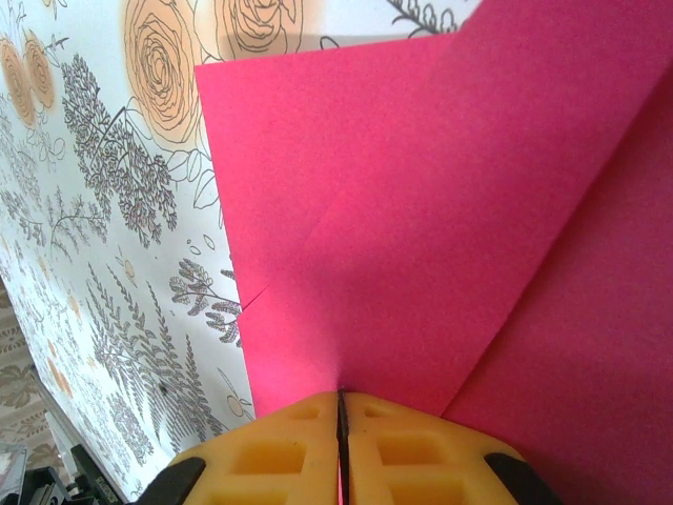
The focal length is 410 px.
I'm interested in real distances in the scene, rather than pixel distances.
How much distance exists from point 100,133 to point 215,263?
0.073 m

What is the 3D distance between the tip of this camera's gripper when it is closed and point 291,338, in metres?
0.020

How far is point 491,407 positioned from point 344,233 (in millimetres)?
39

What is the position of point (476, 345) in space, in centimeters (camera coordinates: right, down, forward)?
(2.2, 1.5, 6.7)

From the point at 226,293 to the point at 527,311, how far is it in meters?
0.082

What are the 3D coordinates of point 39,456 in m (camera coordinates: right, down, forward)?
(-0.457, 0.310, 0.618)

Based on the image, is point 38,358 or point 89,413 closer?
point 89,413

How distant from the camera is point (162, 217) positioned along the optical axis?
0.427ft

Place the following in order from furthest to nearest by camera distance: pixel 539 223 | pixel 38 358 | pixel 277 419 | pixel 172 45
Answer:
pixel 38 358 → pixel 172 45 → pixel 277 419 → pixel 539 223

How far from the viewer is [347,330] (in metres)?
0.084

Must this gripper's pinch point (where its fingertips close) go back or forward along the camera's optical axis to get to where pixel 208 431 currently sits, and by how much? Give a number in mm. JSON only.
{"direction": "forward", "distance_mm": 67}

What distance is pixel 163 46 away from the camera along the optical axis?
0.100 m

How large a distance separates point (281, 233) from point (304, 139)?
0.072ft

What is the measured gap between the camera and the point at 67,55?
0.469 ft

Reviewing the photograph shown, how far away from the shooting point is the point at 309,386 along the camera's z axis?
98 mm

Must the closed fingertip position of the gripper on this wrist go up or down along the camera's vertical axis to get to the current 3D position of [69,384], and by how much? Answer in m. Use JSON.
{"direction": "down", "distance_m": 0.086}

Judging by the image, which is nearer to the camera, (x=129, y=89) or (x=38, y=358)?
(x=129, y=89)

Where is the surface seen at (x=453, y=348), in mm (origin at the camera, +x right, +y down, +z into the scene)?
(19, 16, 70)

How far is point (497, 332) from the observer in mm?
64

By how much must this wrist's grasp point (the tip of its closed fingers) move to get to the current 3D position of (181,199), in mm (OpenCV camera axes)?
(-47, -51, 24)

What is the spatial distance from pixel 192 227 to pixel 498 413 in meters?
0.091

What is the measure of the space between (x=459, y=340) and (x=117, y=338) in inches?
7.80

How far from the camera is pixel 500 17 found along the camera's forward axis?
0.049 meters

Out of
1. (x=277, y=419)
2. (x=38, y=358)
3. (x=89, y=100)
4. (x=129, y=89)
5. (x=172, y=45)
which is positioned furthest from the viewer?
(x=38, y=358)

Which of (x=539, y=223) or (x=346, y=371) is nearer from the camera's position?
(x=539, y=223)

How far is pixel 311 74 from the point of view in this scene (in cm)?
7.0

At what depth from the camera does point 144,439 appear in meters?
0.238
